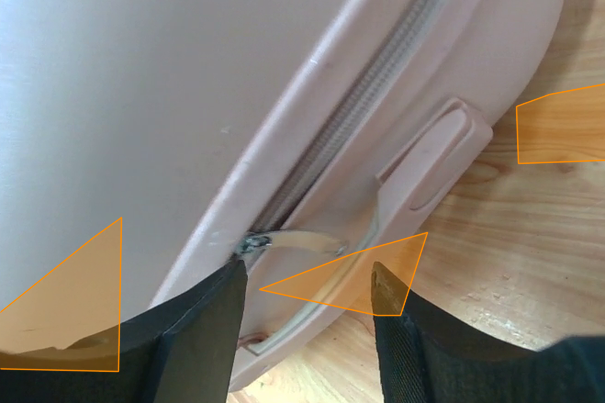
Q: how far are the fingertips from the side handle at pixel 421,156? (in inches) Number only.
2.5
